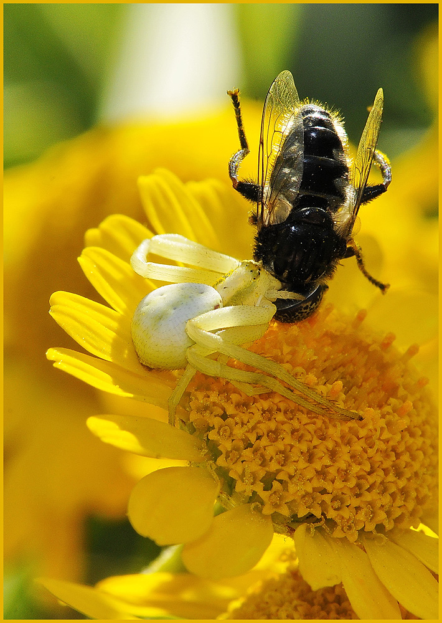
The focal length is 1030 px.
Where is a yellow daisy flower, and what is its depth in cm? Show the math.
Location: (265, 432)
Edge pixels: (84, 252), (436, 594)
Apparent span = √((436 - 84)² + (594 - 252)²) = 491 px
True span ≈ 2.2 cm
Distance from the camera = focal length · true span / apparent span = 1030 · 2.2 / 491 = 4.6 cm
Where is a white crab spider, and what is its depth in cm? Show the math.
Location: (211, 321)
Edge pixels: (134, 252), (358, 417)
Apparent span = √((358 - 134)² + (417 - 252)²) = 278 px
True span ≈ 1.3 cm
Distance from the camera = focal length · true span / apparent span = 1030 · 1.3 / 278 = 4.8 cm
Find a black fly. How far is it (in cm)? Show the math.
Location: (307, 192)
Edge pixels: (287, 71), (307, 316)
Apparent span = √((307 - 287)² + (316 - 71)²) = 246 px
True span ≈ 1.1 cm
Distance from the camera = focal length · true span / apparent span = 1030 · 1.1 / 246 = 4.6 cm
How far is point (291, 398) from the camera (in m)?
0.045
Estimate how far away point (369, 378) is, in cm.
4.9
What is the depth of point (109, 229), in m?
0.054
